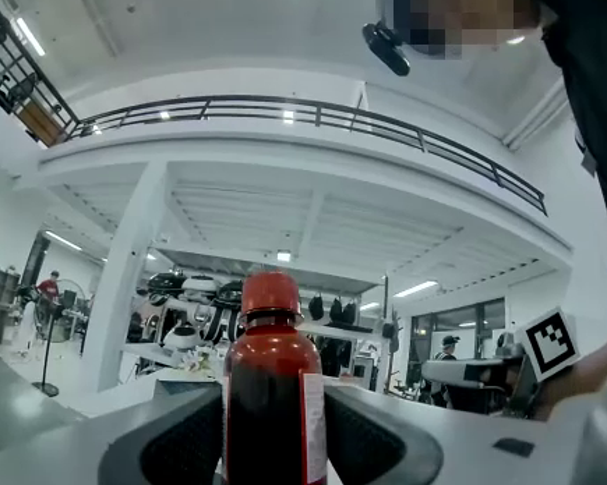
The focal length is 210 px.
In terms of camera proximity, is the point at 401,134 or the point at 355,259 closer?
the point at 401,134

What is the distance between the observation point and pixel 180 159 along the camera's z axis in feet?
5.522

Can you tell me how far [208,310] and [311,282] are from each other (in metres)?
0.907

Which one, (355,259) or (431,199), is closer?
(431,199)

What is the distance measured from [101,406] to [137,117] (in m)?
3.444

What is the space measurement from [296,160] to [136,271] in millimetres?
1568

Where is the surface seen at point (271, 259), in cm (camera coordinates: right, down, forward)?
(-22.7, 12.1, 148.9)

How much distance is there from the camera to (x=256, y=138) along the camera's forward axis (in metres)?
1.797

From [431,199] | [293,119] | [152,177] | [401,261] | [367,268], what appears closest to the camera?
[152,177]

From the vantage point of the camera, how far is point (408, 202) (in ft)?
6.330

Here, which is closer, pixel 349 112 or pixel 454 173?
pixel 454 173

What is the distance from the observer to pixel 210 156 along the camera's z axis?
1.713 meters

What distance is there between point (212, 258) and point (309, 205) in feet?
4.558

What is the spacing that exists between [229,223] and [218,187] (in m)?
0.845

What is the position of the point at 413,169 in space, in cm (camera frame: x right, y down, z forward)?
(100.5, -68.9, 187.7)

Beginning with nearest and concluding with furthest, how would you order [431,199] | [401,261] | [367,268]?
1. [431,199]
2. [401,261]
3. [367,268]

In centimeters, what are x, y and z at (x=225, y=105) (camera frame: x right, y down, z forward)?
(-88.5, -172.6, 234.1)

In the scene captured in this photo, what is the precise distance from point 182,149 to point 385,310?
2.175 meters

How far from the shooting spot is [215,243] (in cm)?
382.1

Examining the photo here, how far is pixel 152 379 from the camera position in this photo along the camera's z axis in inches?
24.08

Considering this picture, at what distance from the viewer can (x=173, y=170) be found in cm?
177.4

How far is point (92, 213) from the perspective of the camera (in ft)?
9.241

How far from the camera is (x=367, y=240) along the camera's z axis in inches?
123.26
